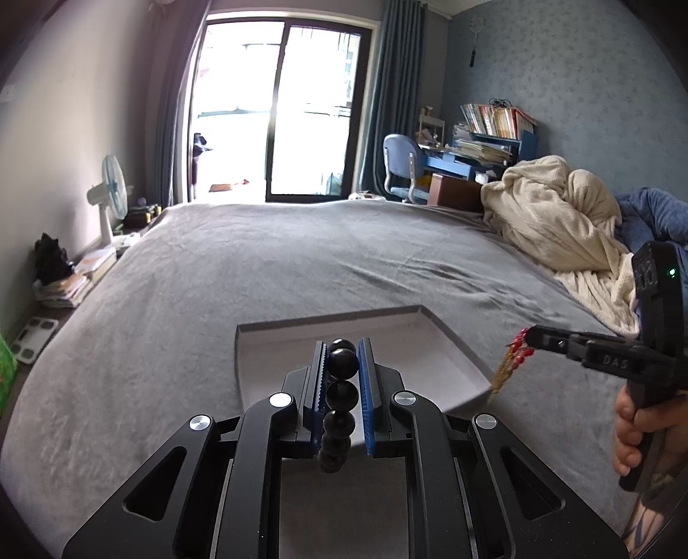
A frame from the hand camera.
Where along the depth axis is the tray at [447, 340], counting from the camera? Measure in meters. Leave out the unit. 0.37
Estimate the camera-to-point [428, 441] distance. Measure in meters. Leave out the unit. 0.06
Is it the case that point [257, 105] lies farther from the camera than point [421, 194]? yes
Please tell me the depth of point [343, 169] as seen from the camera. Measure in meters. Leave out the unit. 2.49
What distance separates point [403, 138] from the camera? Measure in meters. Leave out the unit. 1.32
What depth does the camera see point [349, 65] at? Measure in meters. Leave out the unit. 2.03
